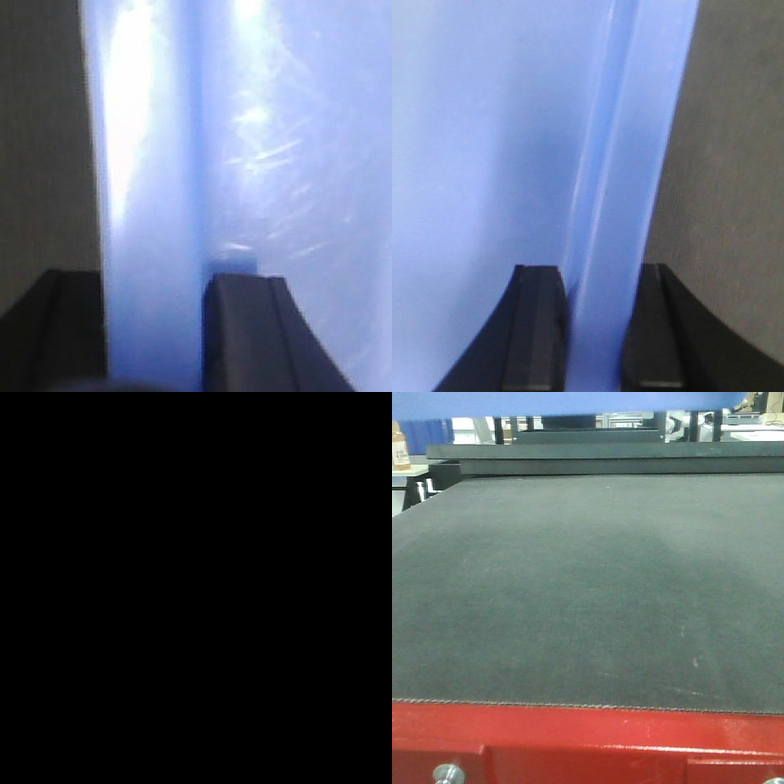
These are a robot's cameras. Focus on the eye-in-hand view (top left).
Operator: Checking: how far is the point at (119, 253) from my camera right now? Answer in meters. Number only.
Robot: 0.098
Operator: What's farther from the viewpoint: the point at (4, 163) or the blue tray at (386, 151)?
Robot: point at (4, 163)
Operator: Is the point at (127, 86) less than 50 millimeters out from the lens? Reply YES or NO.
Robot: NO
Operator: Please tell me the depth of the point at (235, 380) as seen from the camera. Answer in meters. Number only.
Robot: 0.083
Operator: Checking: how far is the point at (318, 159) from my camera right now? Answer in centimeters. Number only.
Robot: 15.3
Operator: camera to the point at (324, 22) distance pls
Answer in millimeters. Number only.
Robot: 146
